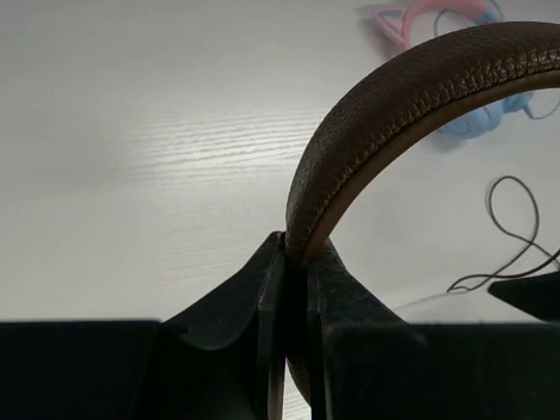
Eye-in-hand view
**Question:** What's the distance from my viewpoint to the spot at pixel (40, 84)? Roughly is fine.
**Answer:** 41 centimeters.

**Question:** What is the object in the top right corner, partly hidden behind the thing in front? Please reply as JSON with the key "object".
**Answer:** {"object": "pink and blue headphones with a cat ear"}

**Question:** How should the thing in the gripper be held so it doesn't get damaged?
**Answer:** Gently, without squeezing too hard.

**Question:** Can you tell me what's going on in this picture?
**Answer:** A black gripper holds a curved brown leather-look band above a pale wood-grain surface, with pink and blue headphones and a dark cable lying on the right.

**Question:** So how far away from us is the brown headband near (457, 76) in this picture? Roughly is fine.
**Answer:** 10 centimeters.

